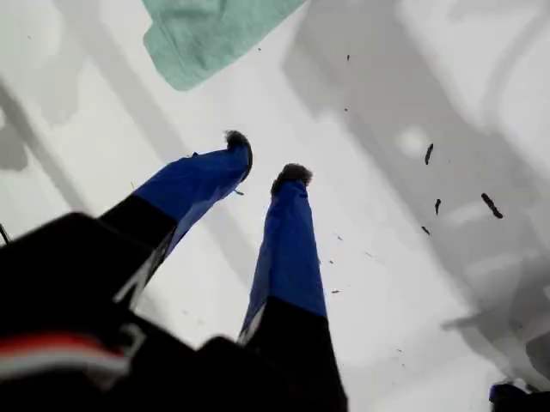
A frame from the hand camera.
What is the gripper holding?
The gripper isn't holding anything between its fingers.
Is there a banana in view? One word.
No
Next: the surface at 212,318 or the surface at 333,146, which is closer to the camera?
The surface at 333,146
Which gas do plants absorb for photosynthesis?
Carbon dioxide
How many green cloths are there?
There is one green cloth.
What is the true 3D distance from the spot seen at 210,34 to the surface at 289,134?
65 mm
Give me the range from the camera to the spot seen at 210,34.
218 mm
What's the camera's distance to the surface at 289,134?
227 mm
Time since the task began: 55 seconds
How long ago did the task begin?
The task began 55 seconds ago.
